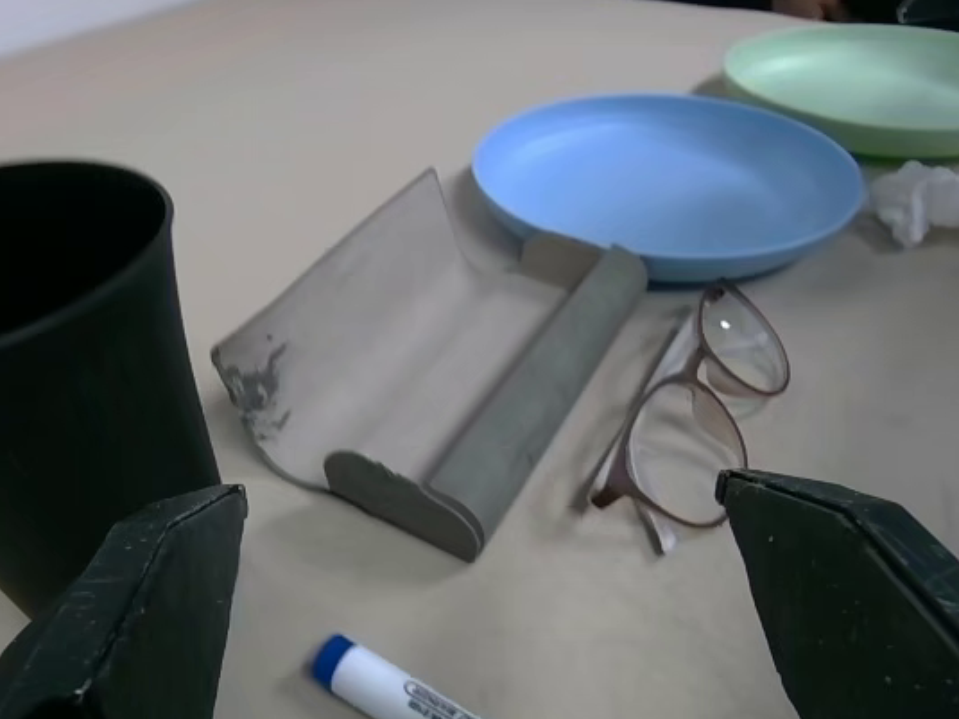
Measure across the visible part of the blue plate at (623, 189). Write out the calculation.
Actual size ≈ 17.3 cm
Edge pixels: (483, 189), (864, 189)
Size in pixels = 864 − 483 = 381 px
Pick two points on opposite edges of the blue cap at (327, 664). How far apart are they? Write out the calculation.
Actual size ≈ 1.2 cm
Edge pixels: (319, 680), (342, 637)
Size in pixels = √((342 − 319)² + (680 − 637)²) = 49 px
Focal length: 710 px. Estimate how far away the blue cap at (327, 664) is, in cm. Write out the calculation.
Distance from the camera = focal length × actual size ÷ size in pixels = 710 × 1.2 ÷ 49 = 17.4 cm
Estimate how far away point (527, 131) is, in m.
0.397
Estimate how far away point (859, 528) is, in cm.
7.4
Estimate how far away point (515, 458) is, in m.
0.218
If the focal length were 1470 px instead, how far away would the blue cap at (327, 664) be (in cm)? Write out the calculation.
Distance from the camera = focal length × actual size ÷ size in pixels = 1470 × 1.2 ÷ 49 = 36.0 cm
